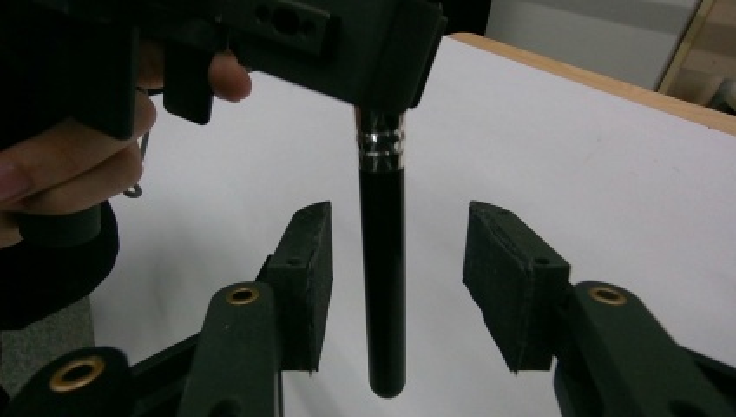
[request] How far away does the spot at (x=389, y=390) sit from the point where this was shot? Measure in cm. Number only.
[reply] 10.7
[request] Can you tell how far the spot at (x=158, y=153) is from the camera? Measure in cm. Number only.
[reply] 34.2
[request] closer one? the spot at (x=632, y=280) / the spot at (x=266, y=42)
[reply] spot at (x=266, y=42)
[request] how far between the spot at (x=389, y=390) and the spot at (x=636, y=61)
Measure in cm. Number only.
[reply] 155.6
